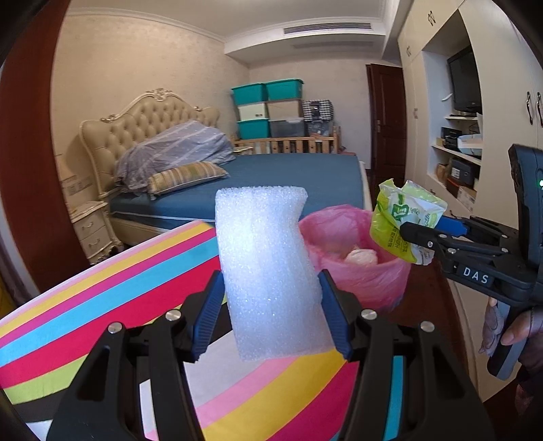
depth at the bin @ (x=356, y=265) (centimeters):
27.7
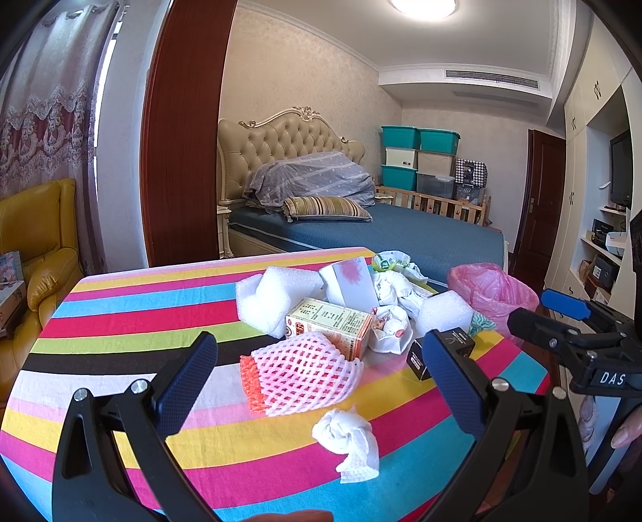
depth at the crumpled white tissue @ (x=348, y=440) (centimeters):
16.3
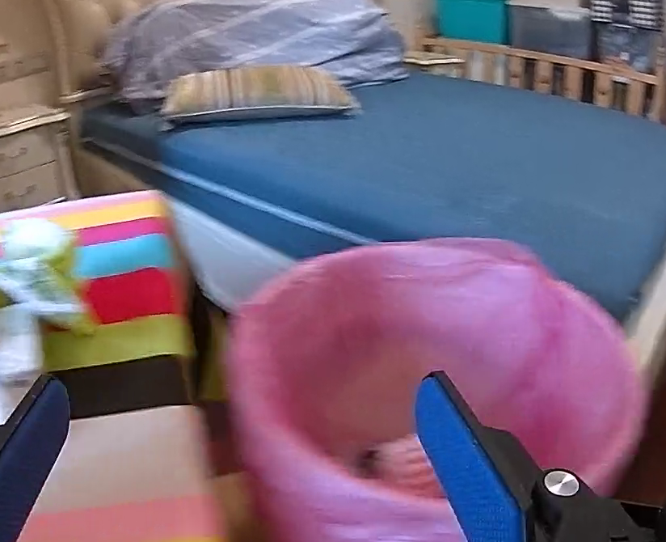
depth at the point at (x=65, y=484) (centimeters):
19.8
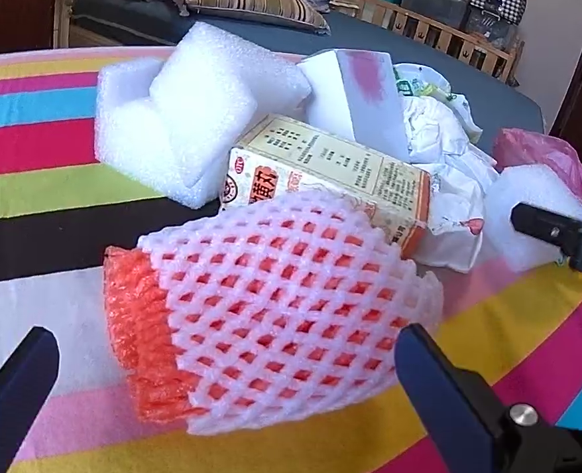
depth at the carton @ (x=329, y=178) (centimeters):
18.6
